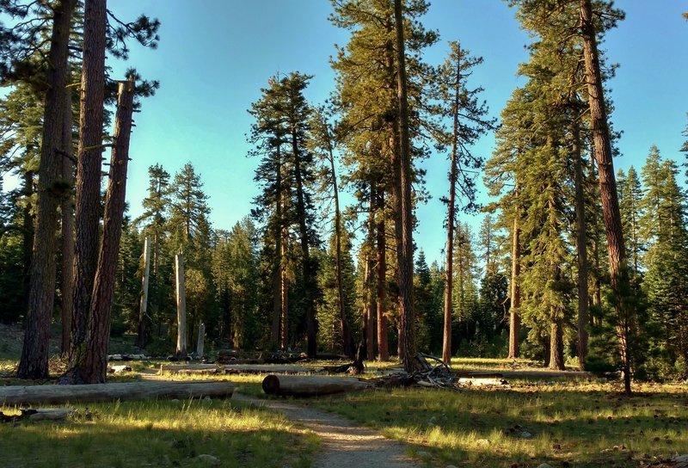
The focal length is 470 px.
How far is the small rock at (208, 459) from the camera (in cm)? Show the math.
Opposite edges: (199, 455), (219, 464)
Physical size ≈ 27.5 cm
Size in the image = √((219 - 199)² + (464 - 455)²) = 22 px
Depth = focal length × physical size / size in the image = 470 × 27.5 / 22 = 587.5 cm
